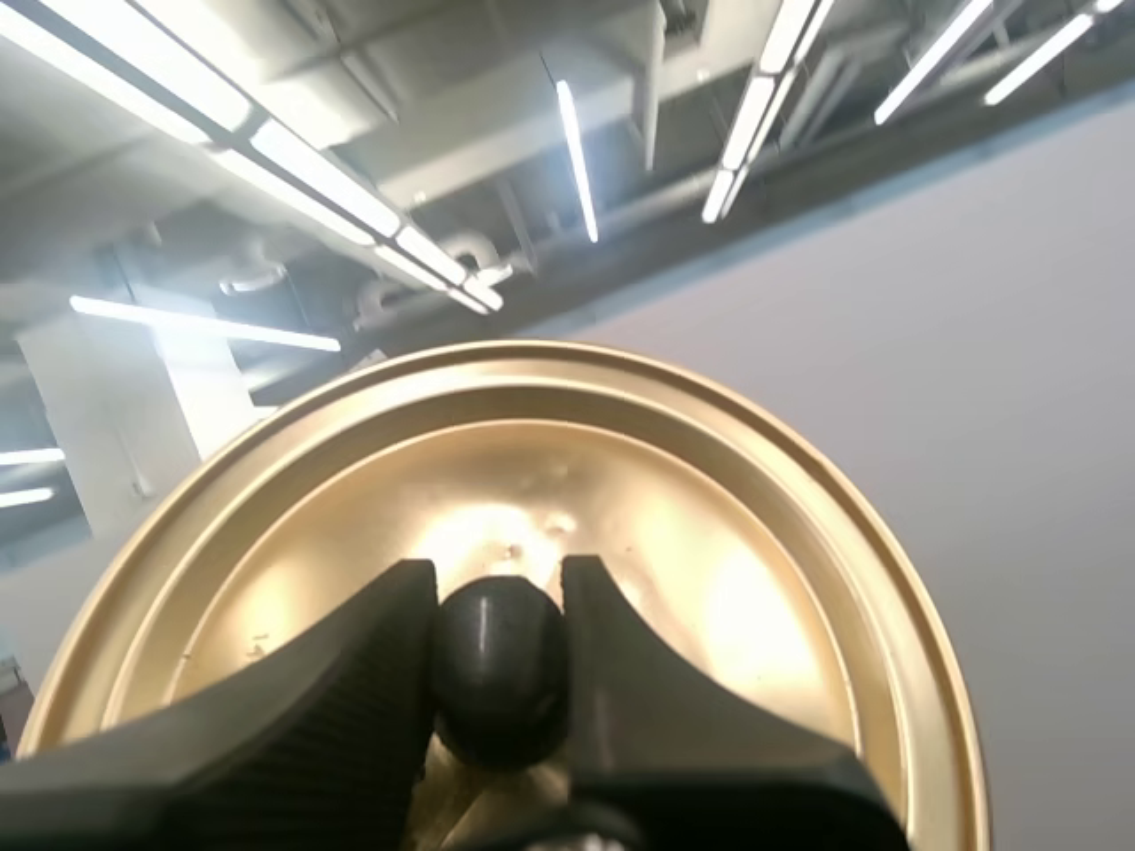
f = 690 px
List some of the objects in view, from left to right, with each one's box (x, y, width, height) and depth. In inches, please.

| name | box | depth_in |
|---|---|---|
| white tube light | [0, 4, 209, 140] | 63.8 |
| white tube light | [0, 488, 55, 21] | 157.9 |
| white tube light | [0, 449, 64, 17] | 159.3 |
| white tube light | [41, 0, 211, 129] | 56.7 |
| white tube light | [69, 296, 271, 55] | 132.3 |
| white tube light | [213, 151, 161, 95] | 81.2 |
| white tube light | [252, 119, 149, 119] | 83.4 |
| white tube light | [374, 246, 75, 47] | 152.8 |
| white tube light | [395, 225, 73, 59] | 132.3 |
| white tube light | [463, 278, 41, 34] | 171.6 |
| white tube light | [702, 168, 32, 55] | 173.6 |
| white tube light | [720, 76, 55, 94] | 127.1 |
| white tube light | [874, 0, 119, 124] | 149.0 |
| white tube light | [984, 14, 110, 92] | 193.8 |

